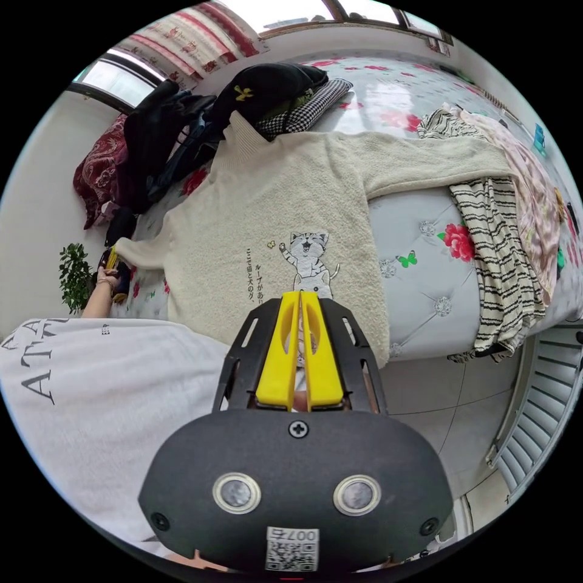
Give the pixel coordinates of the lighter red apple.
I can't find the lighter red apple in this picture.

Which is further into the scene, the fuzzy beige knit sweater at (273, 225) or the surface at (390, 261)?
the fuzzy beige knit sweater at (273, 225)

Checking: how far is the surface at (183, 201) from my camera right now?
approximately 68.0 cm

How far from the camera would you say the surface at (326, 288) is?
approximately 37.7 cm

